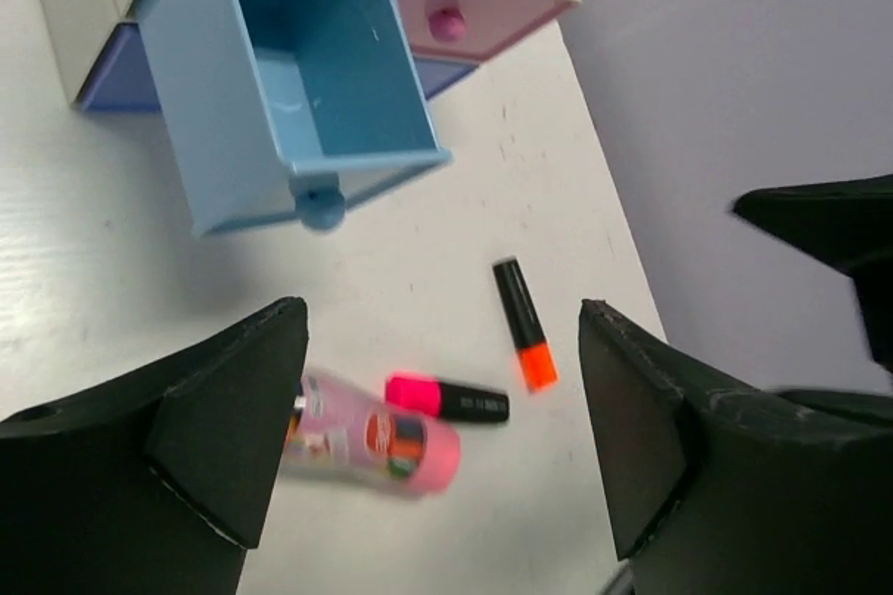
In the comparison of the pink drawer at (463,13) and the light blue drawer at (292,102), the gripper's nearest is the light blue drawer.
